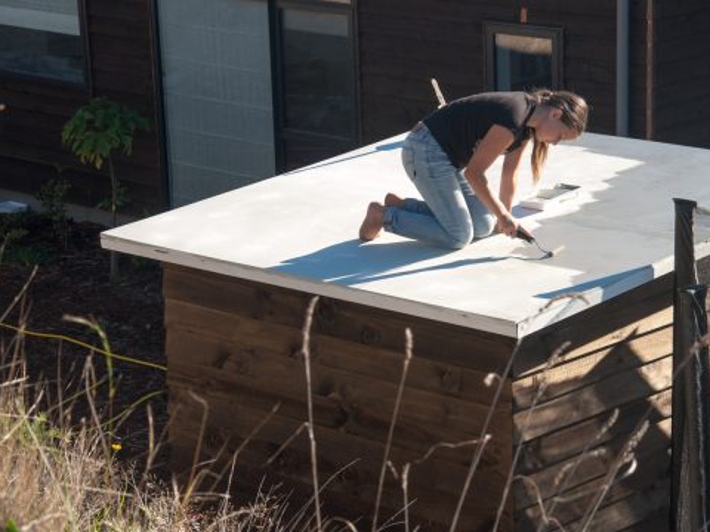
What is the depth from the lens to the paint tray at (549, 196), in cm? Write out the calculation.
Edges: (524, 208), (577, 185)
Physical span across the view ≈ 32.2 cm
Span in pixels = √((577 − 524)² + (208 − 185)²) = 58 px
Focal length ≈ 1590 px
Distance = focal length × physical span / span in pixels = 1590 × 32.2 / 58 = 882.7 cm
